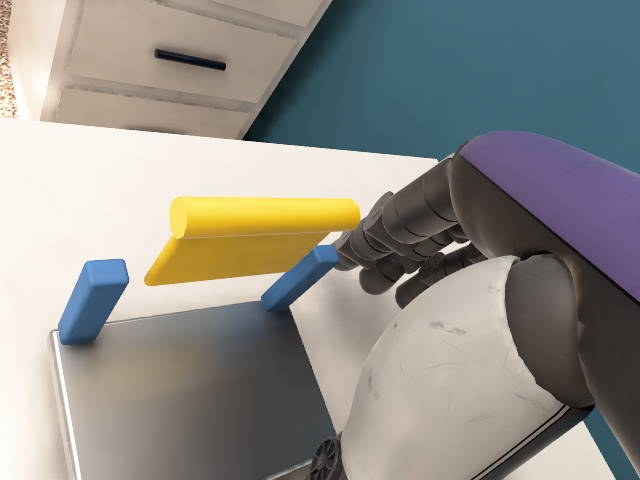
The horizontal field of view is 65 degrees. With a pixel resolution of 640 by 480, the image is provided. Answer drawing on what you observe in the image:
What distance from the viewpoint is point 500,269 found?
129 mm

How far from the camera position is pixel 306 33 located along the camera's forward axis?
117.9cm

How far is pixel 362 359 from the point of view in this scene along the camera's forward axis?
36.1 centimetres

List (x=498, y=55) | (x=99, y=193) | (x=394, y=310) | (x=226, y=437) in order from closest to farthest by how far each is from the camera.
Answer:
(x=226, y=437)
(x=99, y=193)
(x=394, y=310)
(x=498, y=55)

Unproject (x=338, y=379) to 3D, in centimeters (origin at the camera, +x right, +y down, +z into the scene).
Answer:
(1.3, 9.5, 34.0)

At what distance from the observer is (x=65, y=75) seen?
1.037m

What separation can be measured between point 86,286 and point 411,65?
102.6 cm

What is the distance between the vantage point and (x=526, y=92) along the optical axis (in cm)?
89.7

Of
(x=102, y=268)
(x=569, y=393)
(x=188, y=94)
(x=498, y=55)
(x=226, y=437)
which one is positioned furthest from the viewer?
(x=188, y=94)

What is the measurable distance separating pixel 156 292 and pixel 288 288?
0.267 ft

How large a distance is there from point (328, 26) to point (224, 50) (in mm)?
323

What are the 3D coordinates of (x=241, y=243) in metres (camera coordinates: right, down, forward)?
(-0.034, 0.002, 0.215)

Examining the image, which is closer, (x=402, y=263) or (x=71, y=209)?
(x=71, y=209)

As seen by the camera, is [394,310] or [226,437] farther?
[394,310]

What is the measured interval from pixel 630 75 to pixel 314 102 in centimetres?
77.7

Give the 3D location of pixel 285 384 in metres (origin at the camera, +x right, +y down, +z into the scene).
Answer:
(-0.020, 0.084, 0.290)

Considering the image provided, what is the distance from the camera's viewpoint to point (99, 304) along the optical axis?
0.211 m

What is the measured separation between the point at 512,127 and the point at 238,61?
0.636 m

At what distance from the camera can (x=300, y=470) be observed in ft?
0.956

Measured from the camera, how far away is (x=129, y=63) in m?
1.059

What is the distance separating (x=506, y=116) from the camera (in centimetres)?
92.9

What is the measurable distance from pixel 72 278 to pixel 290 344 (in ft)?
0.429
